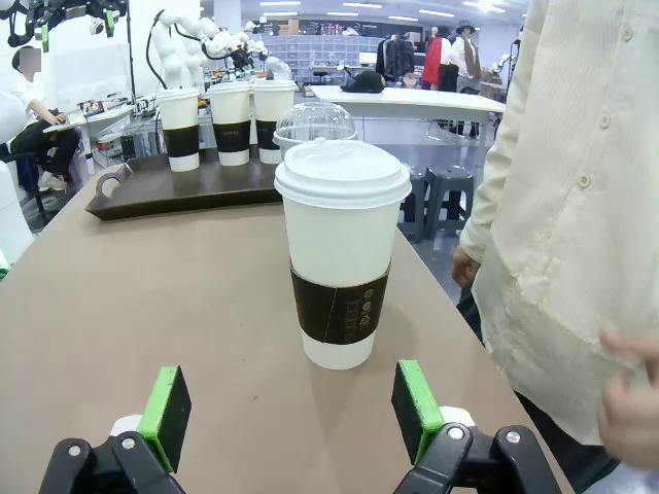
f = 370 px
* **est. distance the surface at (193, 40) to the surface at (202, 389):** 262.7 cm
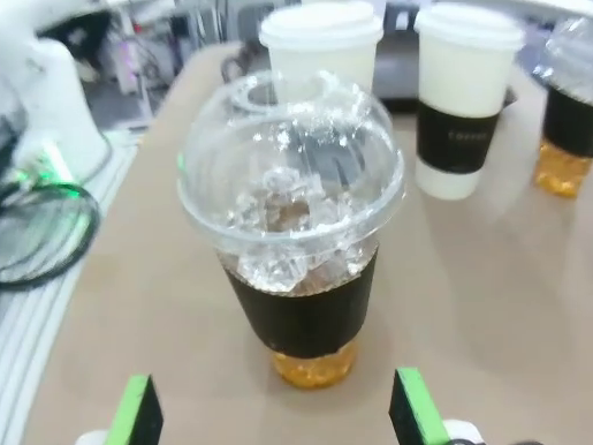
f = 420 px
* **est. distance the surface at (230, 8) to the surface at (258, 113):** 227.9 cm
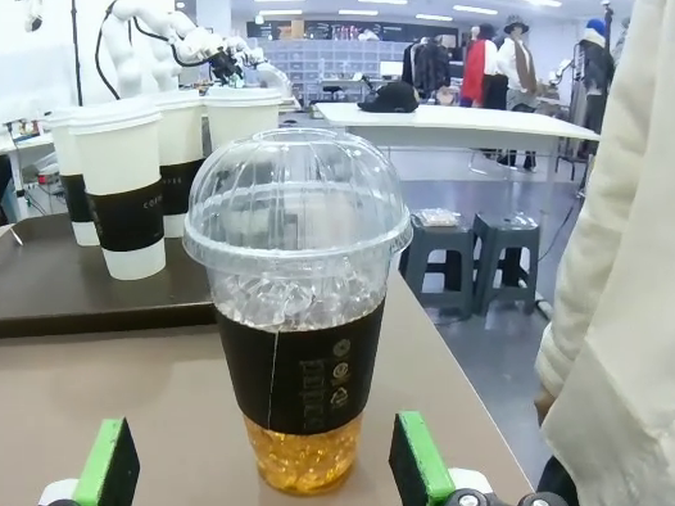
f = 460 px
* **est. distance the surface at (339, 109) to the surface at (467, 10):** 458.0 cm
